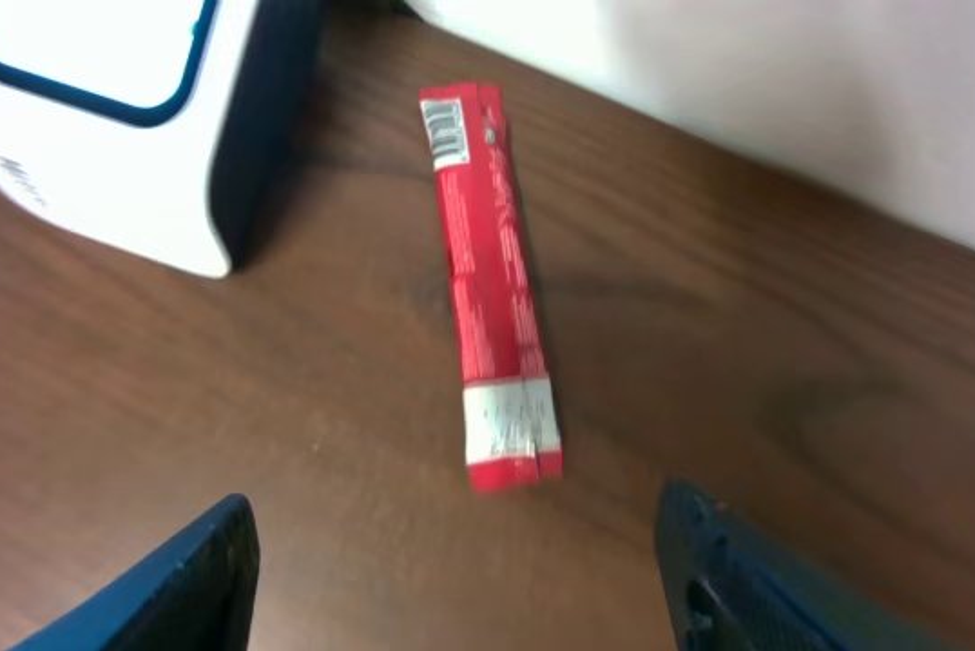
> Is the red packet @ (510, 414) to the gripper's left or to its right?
Right.
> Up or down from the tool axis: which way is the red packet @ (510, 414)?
Down.
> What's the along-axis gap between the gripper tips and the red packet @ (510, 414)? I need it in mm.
97 millimetres.
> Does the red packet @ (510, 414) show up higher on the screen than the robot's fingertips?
Yes.
